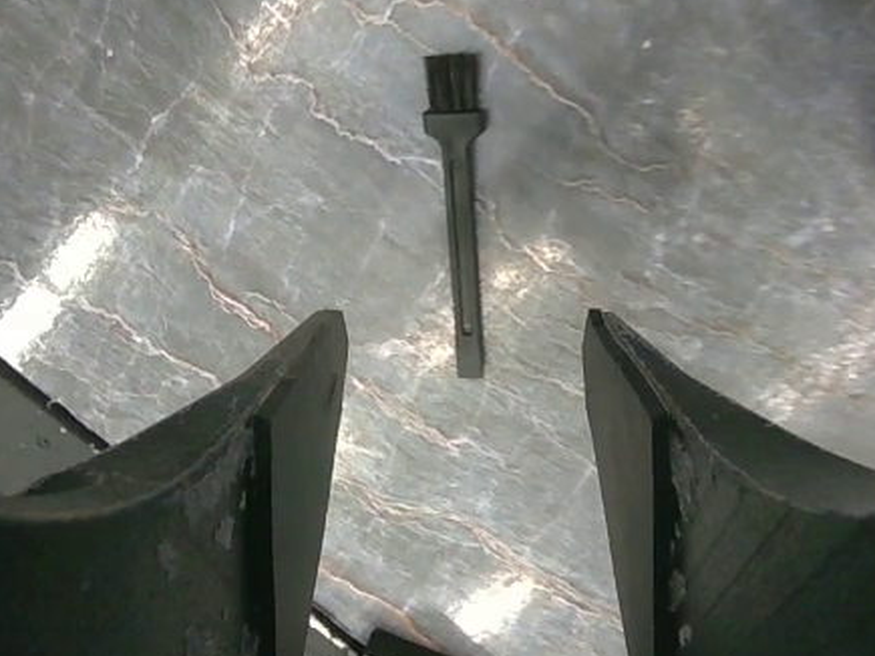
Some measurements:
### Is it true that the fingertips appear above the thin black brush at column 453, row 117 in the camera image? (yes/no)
No.

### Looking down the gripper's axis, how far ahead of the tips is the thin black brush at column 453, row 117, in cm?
The thin black brush at column 453, row 117: 4.7 centimetres.

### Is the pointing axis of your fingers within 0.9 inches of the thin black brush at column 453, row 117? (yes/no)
yes

